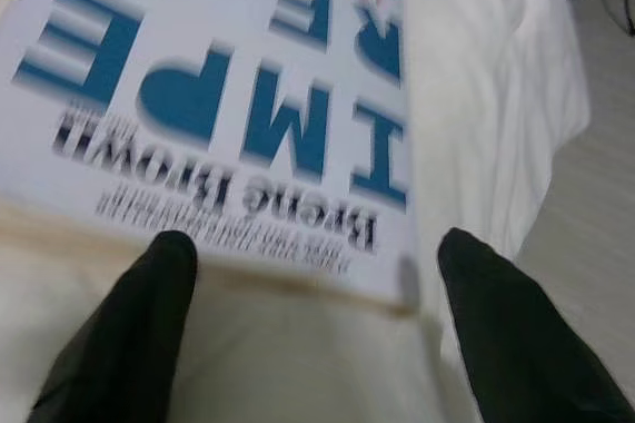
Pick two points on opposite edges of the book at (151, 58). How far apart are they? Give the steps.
Physical span ≈ 13.2 cm
Opposite edges: (1, 20), (408, 124)
Span in the image = √((408 − 1)² + (124 − 20)²) = 420 px
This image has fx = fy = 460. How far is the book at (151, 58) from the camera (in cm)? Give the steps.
Distance = focal length × physical span ÷ span in the image = 460 × 13.2 ÷ 420 = 14.5 cm
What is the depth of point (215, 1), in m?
0.147
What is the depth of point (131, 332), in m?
0.071
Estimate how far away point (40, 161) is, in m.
0.108
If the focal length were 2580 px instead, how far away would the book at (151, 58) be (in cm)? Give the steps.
Distance = focal length × physical span ÷ span in the image = 2580 × 13.2 ÷ 420 = 81.1 cm
